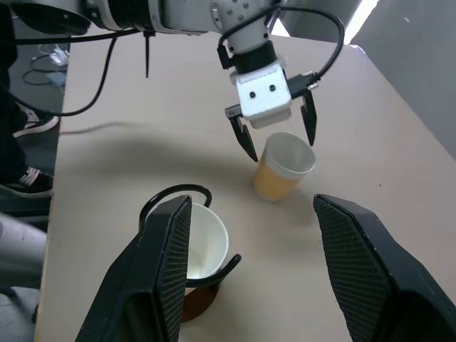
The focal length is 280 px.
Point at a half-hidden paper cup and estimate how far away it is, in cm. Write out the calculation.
Position in the image: (288, 158)
Edges: (255, 189), (303, 140)
Size in the image = √((303 − 255)² + (189 − 140)²) = 69 px
Physical size ≈ 9.7 cm
Depth = focal length × physical size / size in the image = 280 × 9.7 / 69 = 39.4 cm
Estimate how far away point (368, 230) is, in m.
0.073
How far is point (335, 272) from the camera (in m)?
0.087
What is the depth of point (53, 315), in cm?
27.0
